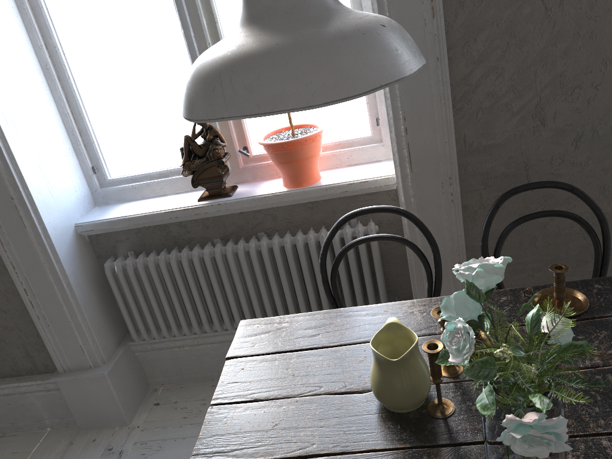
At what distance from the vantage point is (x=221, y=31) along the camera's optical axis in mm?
2073

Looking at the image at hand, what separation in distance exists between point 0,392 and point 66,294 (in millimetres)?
663

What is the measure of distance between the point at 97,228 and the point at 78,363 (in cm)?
60

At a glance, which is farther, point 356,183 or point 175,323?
point 175,323

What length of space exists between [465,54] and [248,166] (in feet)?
3.35

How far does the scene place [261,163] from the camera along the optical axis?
7.41 feet

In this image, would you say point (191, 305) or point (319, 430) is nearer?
point (319, 430)

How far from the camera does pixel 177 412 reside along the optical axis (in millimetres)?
2391

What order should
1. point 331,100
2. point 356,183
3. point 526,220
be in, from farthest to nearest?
point 356,183, point 526,220, point 331,100

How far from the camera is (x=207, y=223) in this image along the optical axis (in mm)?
2221

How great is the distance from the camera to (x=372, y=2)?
162cm

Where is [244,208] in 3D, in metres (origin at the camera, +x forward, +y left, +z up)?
(2.14, 0.34, 0.08)

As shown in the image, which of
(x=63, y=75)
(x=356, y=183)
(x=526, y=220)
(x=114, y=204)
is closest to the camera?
(x=526, y=220)

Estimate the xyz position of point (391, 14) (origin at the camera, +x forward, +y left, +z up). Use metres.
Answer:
(1.60, -0.19, 0.65)

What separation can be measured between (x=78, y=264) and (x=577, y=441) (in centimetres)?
195

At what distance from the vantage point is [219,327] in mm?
2316

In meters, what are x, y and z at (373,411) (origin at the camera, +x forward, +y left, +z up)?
(1.17, -0.10, -0.40)

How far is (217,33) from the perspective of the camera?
2.07 meters

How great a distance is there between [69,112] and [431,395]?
1892 millimetres

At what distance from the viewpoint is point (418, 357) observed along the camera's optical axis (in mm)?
1122

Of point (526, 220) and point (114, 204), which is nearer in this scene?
point (526, 220)

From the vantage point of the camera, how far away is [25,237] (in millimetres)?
2027

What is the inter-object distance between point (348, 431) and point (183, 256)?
1.27 meters
